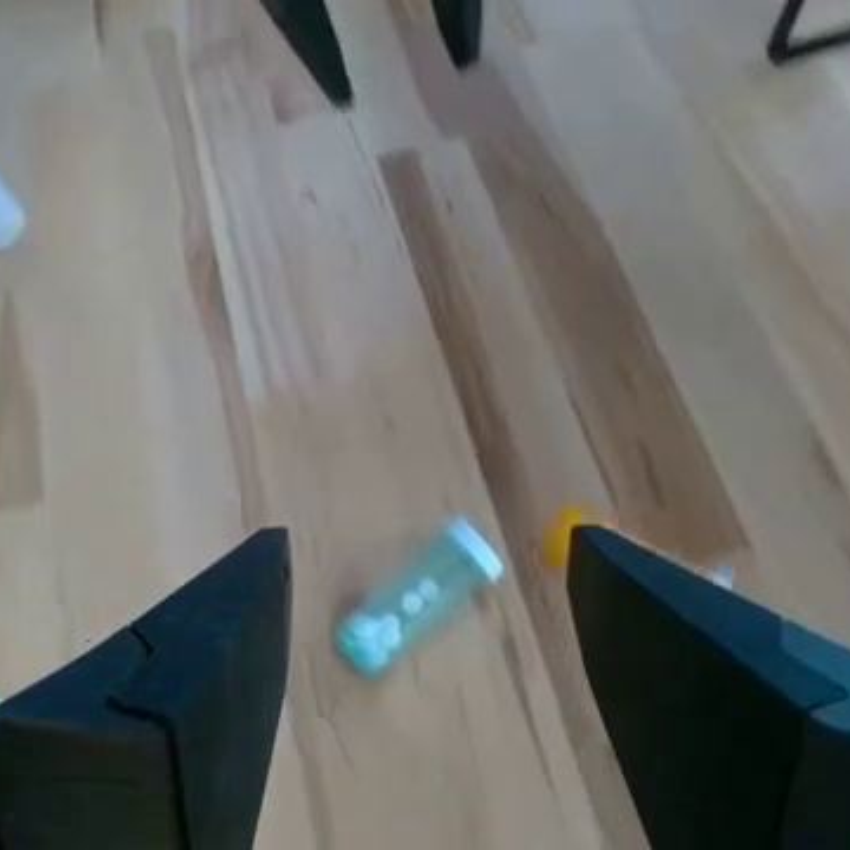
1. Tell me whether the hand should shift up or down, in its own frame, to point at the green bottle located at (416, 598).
Down
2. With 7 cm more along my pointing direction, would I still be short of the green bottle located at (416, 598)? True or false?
True
